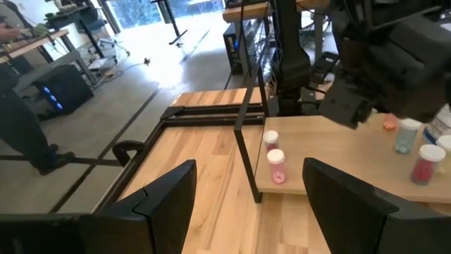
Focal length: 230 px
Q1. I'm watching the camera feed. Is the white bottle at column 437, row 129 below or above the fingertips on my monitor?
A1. above

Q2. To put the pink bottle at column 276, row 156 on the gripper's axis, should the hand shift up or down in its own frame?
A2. down

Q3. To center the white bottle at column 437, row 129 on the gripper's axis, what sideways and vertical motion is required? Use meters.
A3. right: 0.314 meters; down: 0.064 meters

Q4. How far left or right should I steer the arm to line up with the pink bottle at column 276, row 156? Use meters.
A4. right: 0.065 meters

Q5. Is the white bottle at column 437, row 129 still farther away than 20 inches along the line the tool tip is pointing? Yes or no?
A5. no

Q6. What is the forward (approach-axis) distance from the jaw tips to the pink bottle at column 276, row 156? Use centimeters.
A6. 22.6 centimeters

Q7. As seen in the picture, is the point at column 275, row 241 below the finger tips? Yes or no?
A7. yes

